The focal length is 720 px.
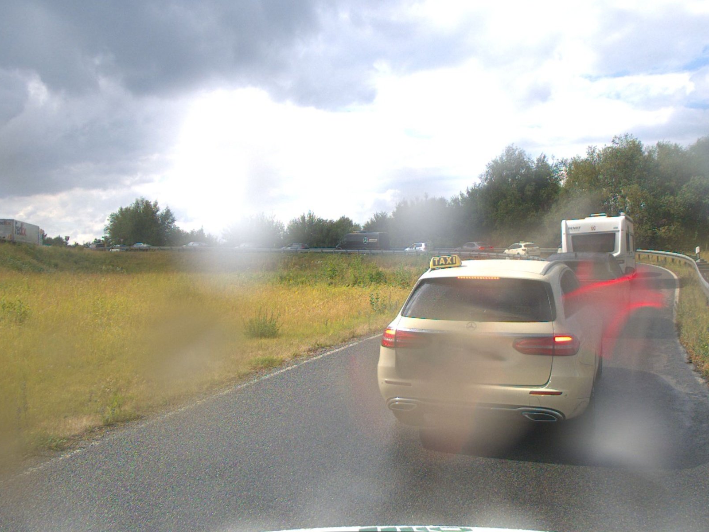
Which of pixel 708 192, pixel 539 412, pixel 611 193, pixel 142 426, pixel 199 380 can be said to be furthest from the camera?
pixel 611 193

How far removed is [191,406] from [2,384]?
141 inches

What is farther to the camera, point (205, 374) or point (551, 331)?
point (205, 374)

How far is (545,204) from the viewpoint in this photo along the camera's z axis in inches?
3059

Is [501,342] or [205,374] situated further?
[205,374]

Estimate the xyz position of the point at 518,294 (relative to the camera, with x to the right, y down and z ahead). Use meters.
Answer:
(1.30, 0.21, 5.61)

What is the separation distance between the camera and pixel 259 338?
1426 centimetres

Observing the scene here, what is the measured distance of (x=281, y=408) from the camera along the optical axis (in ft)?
24.1

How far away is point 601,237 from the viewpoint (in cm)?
2577

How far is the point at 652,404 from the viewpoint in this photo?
731cm

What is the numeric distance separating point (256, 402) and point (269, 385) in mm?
970

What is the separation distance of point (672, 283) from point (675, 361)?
60.1ft

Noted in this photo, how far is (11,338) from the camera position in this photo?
12738mm

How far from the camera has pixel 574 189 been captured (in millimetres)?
70571

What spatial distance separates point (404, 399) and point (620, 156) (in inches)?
2867

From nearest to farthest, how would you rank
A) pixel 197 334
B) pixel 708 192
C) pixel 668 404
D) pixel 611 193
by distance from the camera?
1. pixel 668 404
2. pixel 197 334
3. pixel 708 192
4. pixel 611 193

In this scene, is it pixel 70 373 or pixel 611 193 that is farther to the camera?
pixel 611 193

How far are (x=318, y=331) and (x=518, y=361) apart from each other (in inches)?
377

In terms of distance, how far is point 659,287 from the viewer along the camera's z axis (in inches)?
986

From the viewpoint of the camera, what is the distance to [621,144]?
234ft

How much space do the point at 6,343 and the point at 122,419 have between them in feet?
18.6

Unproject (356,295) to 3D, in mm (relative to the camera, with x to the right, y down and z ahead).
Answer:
(66, 1043, 26171)

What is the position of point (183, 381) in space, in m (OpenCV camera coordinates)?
(-2.20, 1.41, 9.28)
